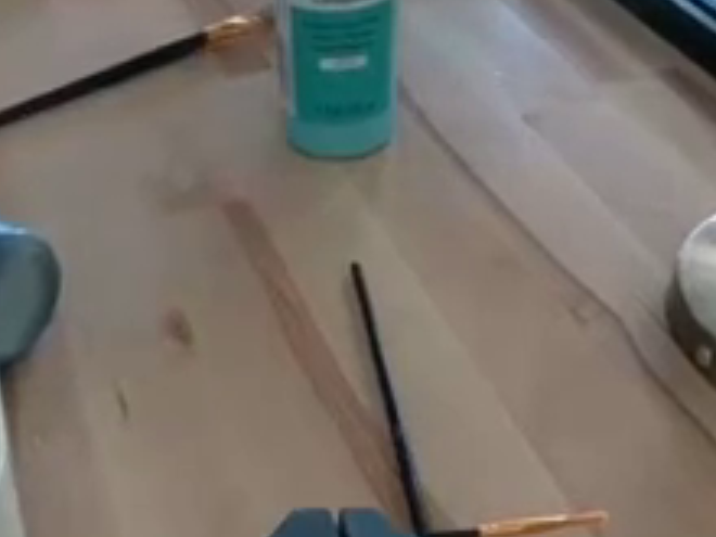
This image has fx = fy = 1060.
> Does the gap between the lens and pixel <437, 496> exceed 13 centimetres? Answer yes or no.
yes
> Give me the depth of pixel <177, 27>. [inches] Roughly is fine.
about 22 inches
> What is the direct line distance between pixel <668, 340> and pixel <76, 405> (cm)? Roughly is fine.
about 21 centimetres
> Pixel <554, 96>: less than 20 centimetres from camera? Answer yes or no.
no
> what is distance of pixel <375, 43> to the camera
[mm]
about 436 millimetres
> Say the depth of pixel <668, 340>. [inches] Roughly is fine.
about 15 inches
